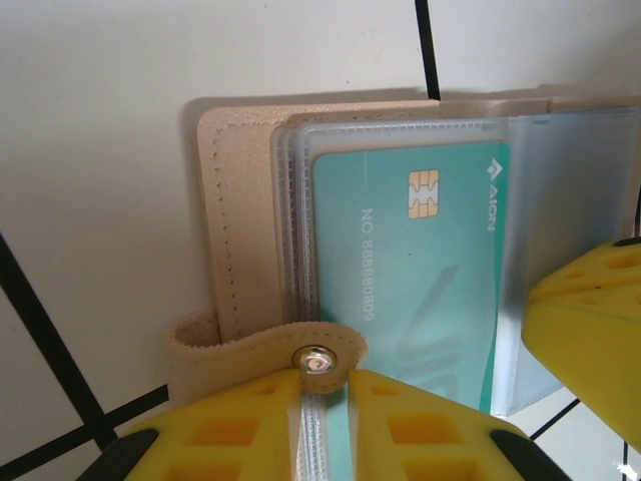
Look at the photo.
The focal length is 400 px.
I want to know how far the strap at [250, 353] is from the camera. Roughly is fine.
around 83 mm
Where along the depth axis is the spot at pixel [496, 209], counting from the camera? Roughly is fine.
around 106 mm
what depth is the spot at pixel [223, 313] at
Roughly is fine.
around 84 mm
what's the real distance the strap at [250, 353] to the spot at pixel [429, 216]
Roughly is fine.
around 52 mm
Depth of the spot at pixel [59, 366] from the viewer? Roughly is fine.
around 75 mm
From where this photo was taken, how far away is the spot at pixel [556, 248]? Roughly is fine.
around 126 mm
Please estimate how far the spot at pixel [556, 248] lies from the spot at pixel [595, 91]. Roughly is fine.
around 54 mm
